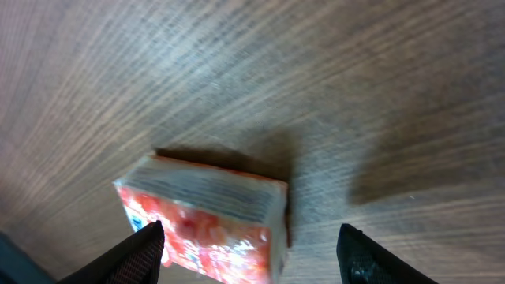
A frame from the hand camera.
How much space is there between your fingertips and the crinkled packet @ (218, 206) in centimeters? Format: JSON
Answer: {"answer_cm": 1.6}
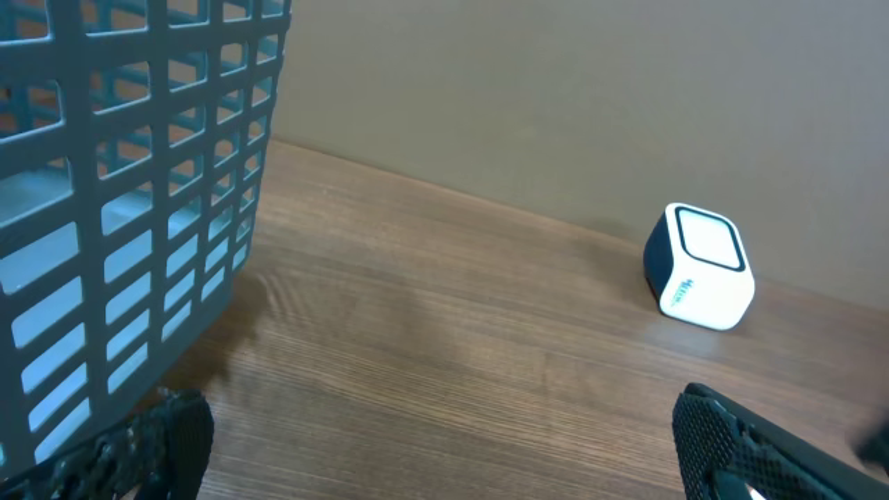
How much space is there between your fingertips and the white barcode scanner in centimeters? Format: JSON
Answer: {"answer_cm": 44.3}
